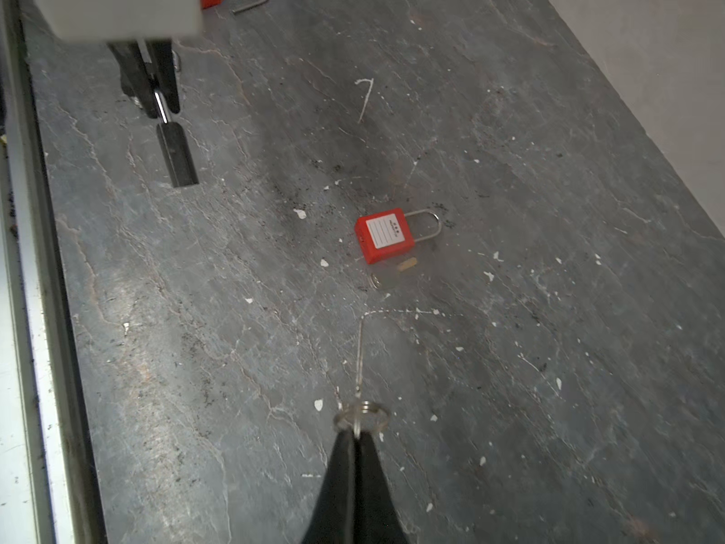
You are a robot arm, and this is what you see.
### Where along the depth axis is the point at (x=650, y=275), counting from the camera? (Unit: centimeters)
36.2 centimeters.

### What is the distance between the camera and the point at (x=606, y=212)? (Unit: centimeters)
The point at (x=606, y=212) sits about 37.9 centimeters away.

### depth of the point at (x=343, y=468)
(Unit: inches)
Maybe 2.9 inches.

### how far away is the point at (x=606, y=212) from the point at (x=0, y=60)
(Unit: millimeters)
About 650 millimeters.

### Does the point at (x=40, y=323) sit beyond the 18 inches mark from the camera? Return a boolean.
False

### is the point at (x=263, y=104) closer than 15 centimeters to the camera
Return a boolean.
False

